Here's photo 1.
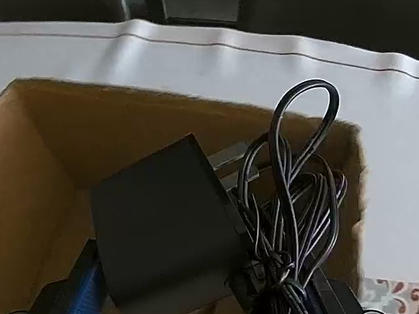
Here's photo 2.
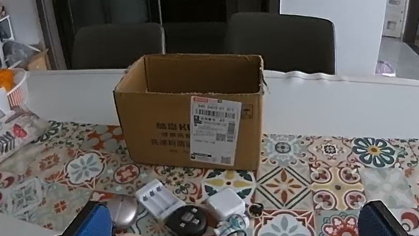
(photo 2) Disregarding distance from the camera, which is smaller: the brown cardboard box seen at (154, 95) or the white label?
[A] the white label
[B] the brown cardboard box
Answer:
[A] the white label
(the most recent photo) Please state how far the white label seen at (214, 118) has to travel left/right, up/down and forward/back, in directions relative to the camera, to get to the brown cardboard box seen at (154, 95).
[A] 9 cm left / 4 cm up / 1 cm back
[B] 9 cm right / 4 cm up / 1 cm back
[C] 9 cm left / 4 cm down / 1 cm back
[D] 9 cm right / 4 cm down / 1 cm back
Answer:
[A] 9 cm left / 4 cm up / 1 cm back
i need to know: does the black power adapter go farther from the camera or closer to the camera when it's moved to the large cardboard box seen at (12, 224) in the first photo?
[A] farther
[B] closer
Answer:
[A] farther
